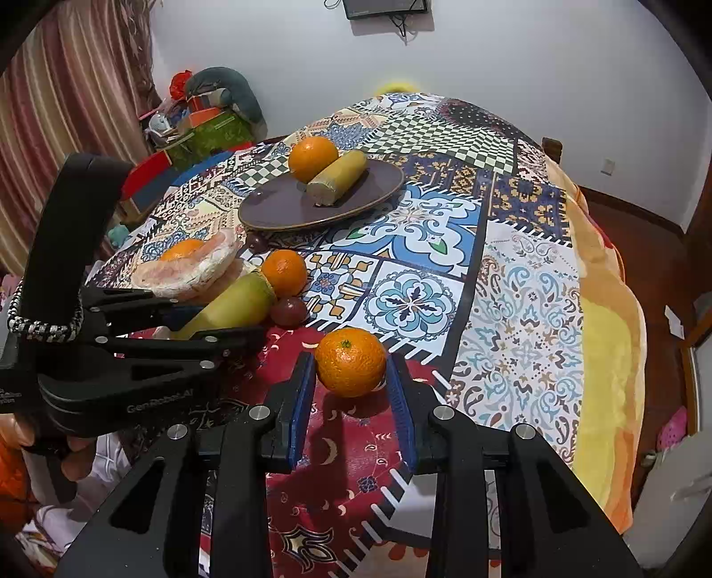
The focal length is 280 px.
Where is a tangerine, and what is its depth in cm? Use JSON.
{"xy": [350, 363], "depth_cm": 11.3}
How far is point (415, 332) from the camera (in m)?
0.166
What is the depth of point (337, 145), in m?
0.457
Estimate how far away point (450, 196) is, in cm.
27.1
